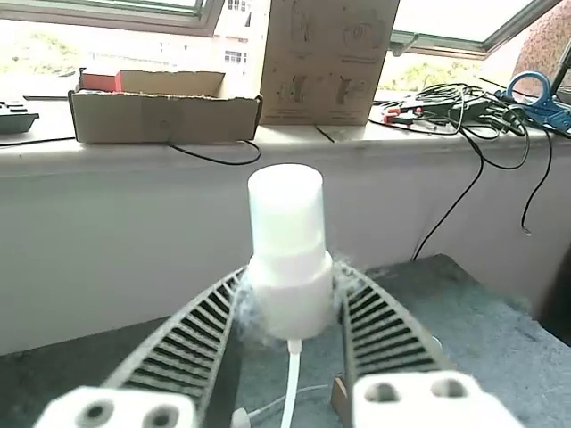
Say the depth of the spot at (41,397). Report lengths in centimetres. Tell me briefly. The z-distance from the camera to the spot at (41,397) is 44.6 cm.
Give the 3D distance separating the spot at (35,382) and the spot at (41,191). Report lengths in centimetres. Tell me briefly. The estimated distance from the spot at (41,191) to the spot at (35,382) is 22.4 cm.
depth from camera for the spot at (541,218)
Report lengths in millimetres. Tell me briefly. From the viewpoint of this photo, the spot at (541,218) is 938 mm away.
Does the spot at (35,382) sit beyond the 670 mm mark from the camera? Nope.
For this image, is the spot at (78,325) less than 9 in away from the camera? Nope.
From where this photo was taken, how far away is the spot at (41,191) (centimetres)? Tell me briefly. From the lens, the spot at (41,191) is about 41.6 cm away.
